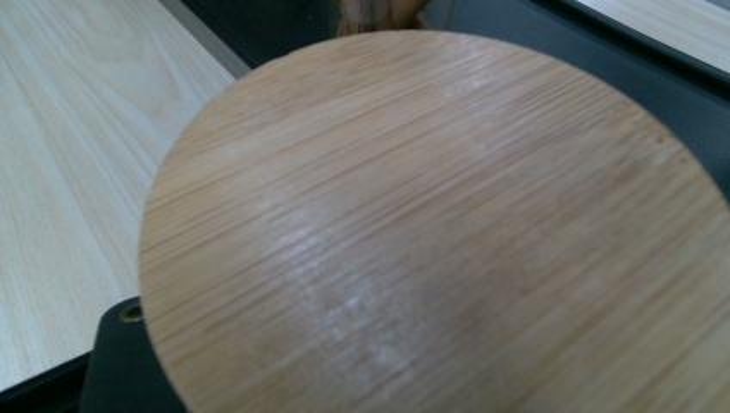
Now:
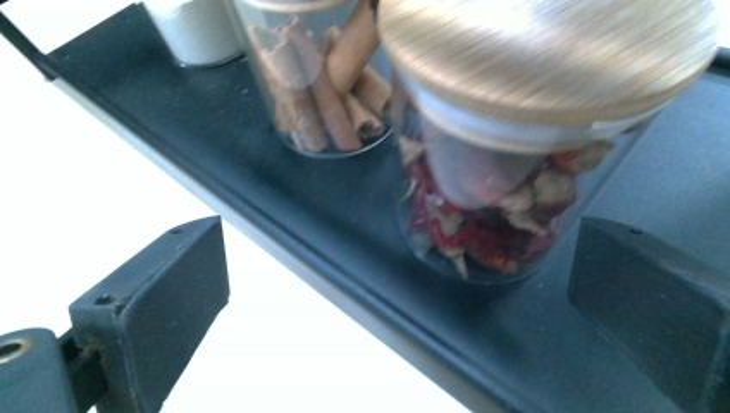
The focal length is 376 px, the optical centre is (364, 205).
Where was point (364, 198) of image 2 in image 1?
hidden
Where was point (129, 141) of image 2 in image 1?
[200, 38]
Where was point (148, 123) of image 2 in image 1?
[222, 24]
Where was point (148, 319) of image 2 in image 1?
on the gripper
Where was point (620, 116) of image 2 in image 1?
moved
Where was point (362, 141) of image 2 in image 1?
hidden
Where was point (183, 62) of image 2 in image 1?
out of view
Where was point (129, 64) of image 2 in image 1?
out of view
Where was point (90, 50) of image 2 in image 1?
out of view
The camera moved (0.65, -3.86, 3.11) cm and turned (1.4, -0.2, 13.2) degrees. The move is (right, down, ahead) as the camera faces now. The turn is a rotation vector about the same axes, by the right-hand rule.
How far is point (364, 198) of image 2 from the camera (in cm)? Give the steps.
In image 1: hidden, so can't triangulate
Depth by eye ~ 15.9 cm
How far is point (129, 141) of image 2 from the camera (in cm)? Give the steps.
In image 1: (200, 38)
Lens distortion: small
Corrected for the turn = (200, 38) rotated by (-1.4, 0.2, -13.2) degrees = (171, 90)
Disparity in y = 90 - 141 = -51 px
Pixels from centre = 90 - 205 = -115 px
Depth = (focal length * move down - pixels from centre * move ahead) / disparity = (376 * (-3.86) - (-115) * 3.11) / (-51) = (-1451.36 - (-357.65)) / (-51) = -1093.71 / (-51) = 21.4 cm
